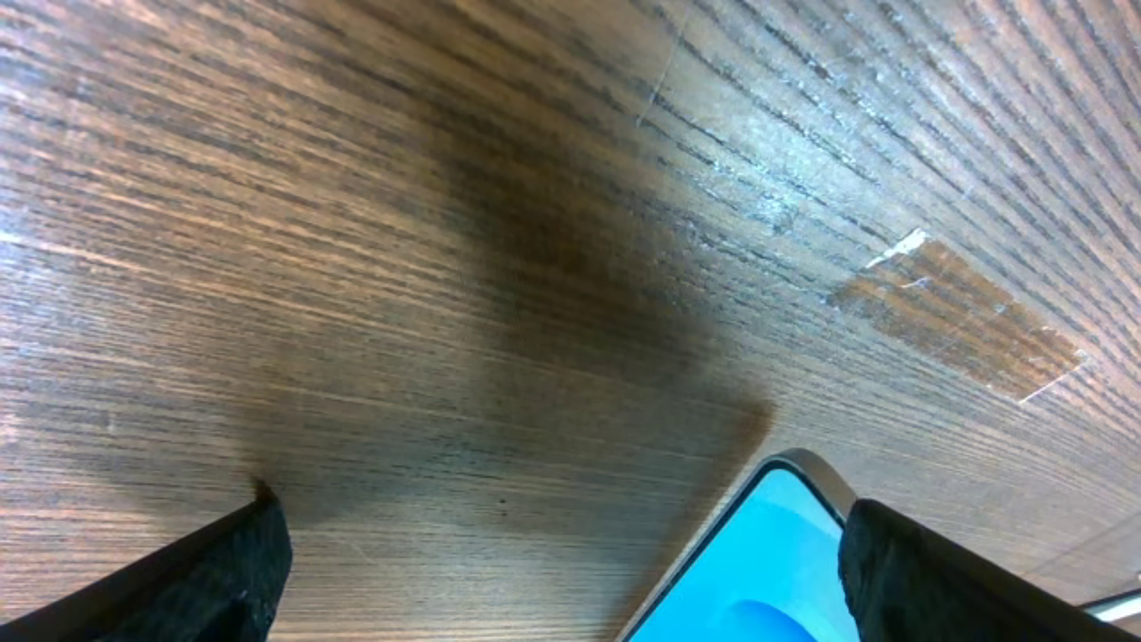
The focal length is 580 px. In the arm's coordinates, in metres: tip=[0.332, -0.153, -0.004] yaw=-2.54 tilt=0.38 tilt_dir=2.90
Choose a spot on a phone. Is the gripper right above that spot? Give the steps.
Phone: pixel (751, 559)
Going straight down, the gripper lands at: (546, 457)
Offset right in the image ≈ 0.038 m
Offset up in the image ≈ -0.025 m
Image right, in the arm's axes = (cos(yaw), sin(yaw)) = (cos(-2.54), sin(-2.54)) = (-0.824, -0.566)
Image up, in the arm's axes = (-sin(yaw), cos(yaw)) = (0.566, -0.824)
Move = offset right · image right + offset up · image up = 0.038 · (-0.824, -0.566) + (-0.025) · (0.566, -0.824) = (-0.045, -0.001) m
Target = tip + move = (0.332, -0.153) + (-0.045, -0.001) = (0.287, -0.154) m
Distance to move = √((-0.045)² + (-0.001)²) = 0.045 m
Lined up (within 0.02 m)? 0.045 ≥ 0.02, so no
